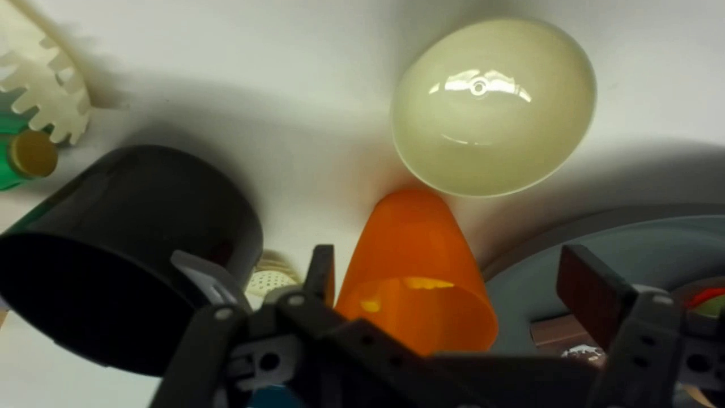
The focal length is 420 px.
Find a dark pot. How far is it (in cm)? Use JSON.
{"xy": [156, 198], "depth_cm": 19.7}
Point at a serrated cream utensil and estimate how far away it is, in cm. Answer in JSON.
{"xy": [45, 74], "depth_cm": 20.9}
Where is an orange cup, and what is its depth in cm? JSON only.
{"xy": [416, 244], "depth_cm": 20.2}
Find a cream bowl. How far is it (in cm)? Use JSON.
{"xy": [492, 107], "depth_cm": 19.1}
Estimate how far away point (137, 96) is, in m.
0.223
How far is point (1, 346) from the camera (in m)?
0.406
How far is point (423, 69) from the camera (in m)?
0.173
